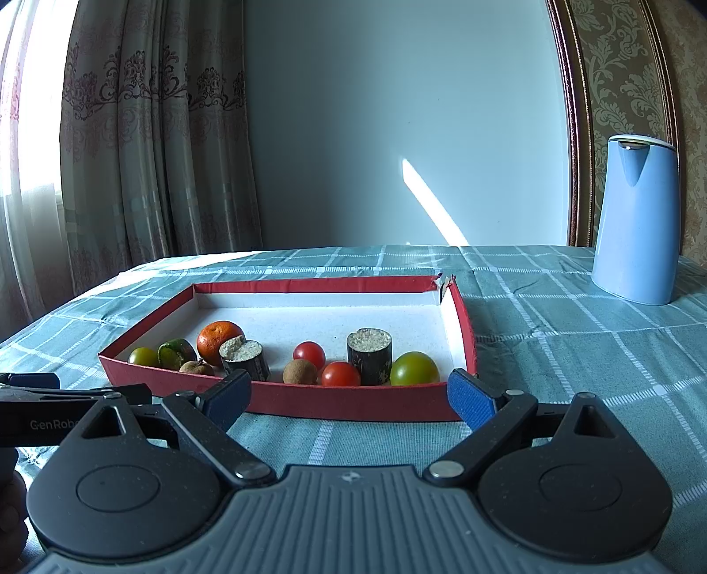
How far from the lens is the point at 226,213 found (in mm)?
1253

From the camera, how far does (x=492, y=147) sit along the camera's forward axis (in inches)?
36.55

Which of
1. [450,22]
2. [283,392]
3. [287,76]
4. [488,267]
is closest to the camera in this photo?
[283,392]

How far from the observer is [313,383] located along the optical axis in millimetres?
236

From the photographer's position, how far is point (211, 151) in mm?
1147

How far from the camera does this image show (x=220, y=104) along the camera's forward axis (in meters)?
1.119

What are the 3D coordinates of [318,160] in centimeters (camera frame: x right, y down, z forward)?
(-12.5, -52.1, 121.4)

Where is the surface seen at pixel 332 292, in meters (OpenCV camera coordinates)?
(-0.021, -0.002, 0.383)

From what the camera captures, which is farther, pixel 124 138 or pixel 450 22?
pixel 450 22

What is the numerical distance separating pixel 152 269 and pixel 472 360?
69.9 cm

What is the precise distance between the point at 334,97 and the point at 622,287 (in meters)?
1.142

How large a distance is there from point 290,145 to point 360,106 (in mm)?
333

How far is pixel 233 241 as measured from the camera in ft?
4.279

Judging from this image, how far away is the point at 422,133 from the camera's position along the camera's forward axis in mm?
1020

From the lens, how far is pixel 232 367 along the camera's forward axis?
0.235 m

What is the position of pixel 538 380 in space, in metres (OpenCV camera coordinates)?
(0.149, 0.069, 0.225)

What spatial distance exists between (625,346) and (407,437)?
0.244 meters

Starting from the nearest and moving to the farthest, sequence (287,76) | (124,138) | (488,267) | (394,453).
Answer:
(394,453)
(488,267)
(124,138)
(287,76)

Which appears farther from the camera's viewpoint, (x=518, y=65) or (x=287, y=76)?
(x=287, y=76)

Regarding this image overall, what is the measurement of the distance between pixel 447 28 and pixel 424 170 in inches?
21.73

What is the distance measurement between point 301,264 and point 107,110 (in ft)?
2.800

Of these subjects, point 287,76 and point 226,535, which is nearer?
point 226,535

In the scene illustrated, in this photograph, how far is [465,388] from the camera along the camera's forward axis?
114 mm
